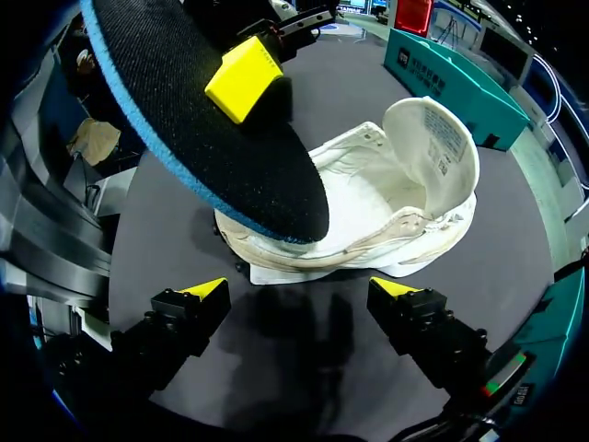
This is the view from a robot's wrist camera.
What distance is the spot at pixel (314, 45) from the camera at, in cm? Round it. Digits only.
53

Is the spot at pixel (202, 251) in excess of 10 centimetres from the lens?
yes

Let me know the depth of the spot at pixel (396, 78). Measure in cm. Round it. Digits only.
40

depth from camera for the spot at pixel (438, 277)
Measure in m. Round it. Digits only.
0.18

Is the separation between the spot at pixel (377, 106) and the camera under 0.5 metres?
yes

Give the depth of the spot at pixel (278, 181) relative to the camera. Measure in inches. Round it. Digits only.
3

